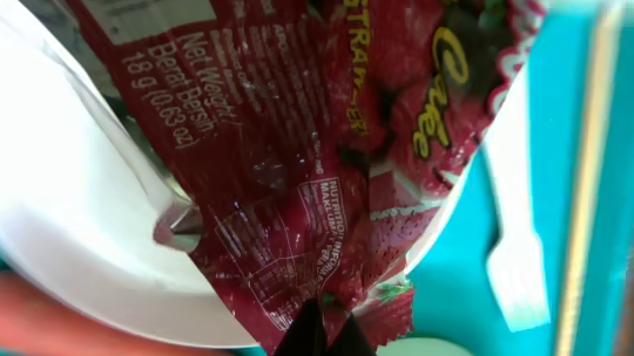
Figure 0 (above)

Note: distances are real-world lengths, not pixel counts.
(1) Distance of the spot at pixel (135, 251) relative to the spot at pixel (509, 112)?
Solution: 174 mm
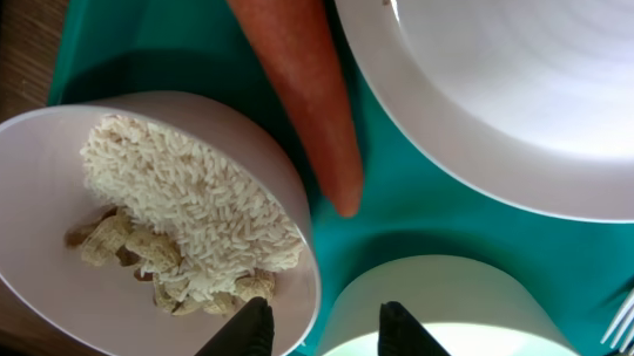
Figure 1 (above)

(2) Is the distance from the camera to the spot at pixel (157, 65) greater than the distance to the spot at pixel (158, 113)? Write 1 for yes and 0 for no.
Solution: 1
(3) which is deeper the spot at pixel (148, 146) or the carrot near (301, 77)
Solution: The spot at pixel (148, 146)
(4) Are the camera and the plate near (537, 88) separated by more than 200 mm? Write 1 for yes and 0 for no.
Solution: 0
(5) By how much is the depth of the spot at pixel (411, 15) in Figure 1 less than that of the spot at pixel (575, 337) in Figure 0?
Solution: 92 mm
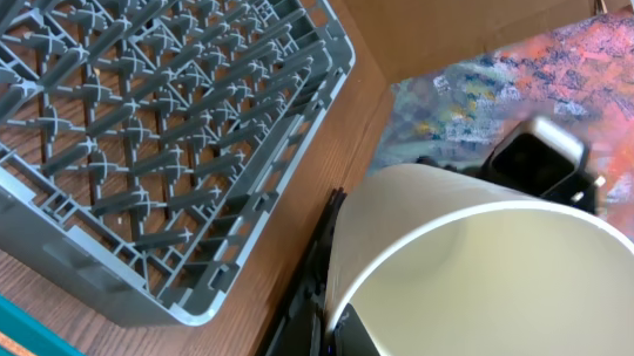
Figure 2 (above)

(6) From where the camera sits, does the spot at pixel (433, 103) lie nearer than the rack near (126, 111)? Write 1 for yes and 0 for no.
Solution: 0
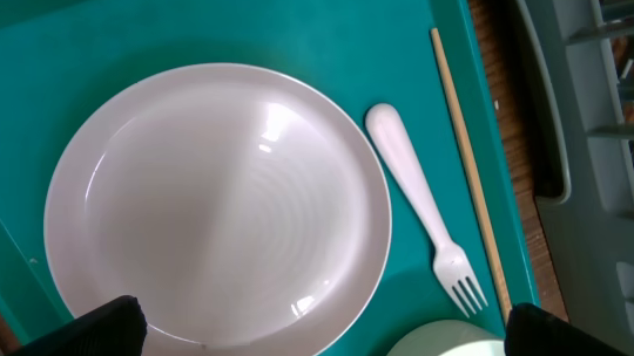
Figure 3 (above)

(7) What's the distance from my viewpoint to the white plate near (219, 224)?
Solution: 227 mm
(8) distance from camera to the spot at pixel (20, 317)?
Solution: 207 mm
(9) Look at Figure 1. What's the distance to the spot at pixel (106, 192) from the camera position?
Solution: 158 mm
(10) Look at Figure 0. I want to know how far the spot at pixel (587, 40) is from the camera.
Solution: 153 mm
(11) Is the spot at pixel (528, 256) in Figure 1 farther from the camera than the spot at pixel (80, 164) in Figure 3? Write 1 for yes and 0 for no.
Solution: 0
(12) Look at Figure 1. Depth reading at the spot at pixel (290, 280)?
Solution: 156 mm
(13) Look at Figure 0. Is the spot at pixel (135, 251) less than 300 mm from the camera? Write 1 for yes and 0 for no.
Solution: 1
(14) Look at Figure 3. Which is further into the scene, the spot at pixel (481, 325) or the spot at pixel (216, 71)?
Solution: The spot at pixel (481, 325)
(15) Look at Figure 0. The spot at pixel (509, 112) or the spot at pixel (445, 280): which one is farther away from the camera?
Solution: The spot at pixel (445, 280)
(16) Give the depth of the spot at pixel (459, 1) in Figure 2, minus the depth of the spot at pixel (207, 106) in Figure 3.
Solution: 532 mm
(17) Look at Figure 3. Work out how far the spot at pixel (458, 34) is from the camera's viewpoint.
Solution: 223 mm
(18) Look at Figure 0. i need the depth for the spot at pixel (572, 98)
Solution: 163 mm
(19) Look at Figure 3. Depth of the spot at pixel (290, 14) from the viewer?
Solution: 216 mm
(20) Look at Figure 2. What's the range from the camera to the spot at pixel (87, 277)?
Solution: 292 mm
